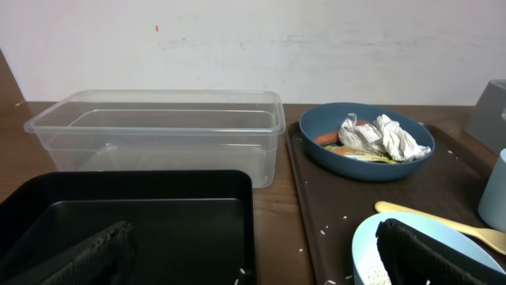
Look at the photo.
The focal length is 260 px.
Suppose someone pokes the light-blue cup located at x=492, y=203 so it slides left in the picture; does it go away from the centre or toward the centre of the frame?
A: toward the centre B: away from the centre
A

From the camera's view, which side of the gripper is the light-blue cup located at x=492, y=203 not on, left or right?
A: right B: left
B

